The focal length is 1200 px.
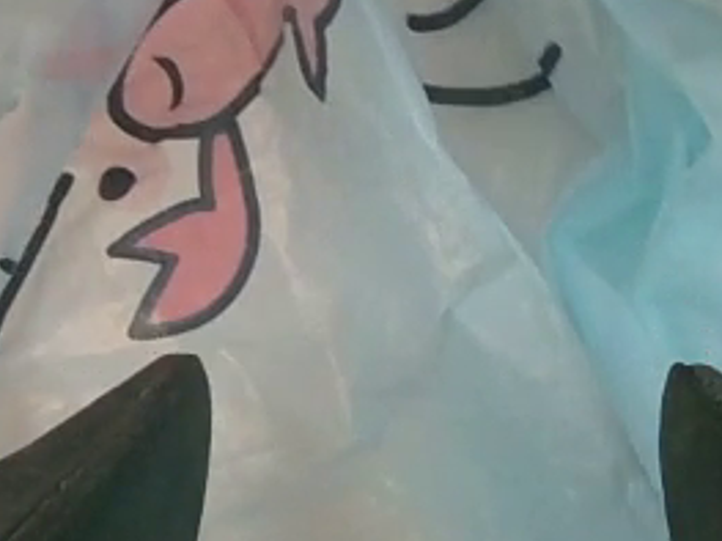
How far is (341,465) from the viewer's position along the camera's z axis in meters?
0.218

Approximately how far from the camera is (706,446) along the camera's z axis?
0.122m

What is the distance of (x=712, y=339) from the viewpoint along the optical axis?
20.5cm

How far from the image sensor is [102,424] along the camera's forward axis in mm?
122

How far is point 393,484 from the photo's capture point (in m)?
0.217

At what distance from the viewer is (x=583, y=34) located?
221 mm

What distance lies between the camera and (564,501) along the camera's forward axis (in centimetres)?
20.7

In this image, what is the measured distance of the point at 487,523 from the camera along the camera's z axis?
213 mm

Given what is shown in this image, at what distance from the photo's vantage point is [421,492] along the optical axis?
0.709 ft
